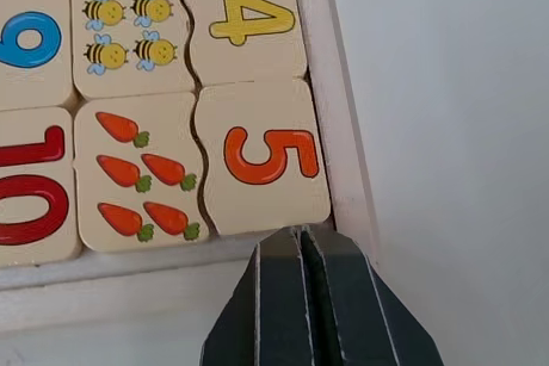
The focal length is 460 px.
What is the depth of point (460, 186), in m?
0.110
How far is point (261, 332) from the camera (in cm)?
6.5
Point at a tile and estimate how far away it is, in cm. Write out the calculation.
Position in the image: (256, 126)
Opposite edges: (209, 163), (318, 146)
Span in the image = √((318 − 209)² + (163 − 146)²) = 110 px
Actual span ≈ 2.6 cm
Depth = focal length × actual span / span in the image = 460 × 2.6 / 110 = 10.9 cm
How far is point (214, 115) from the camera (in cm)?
10.9
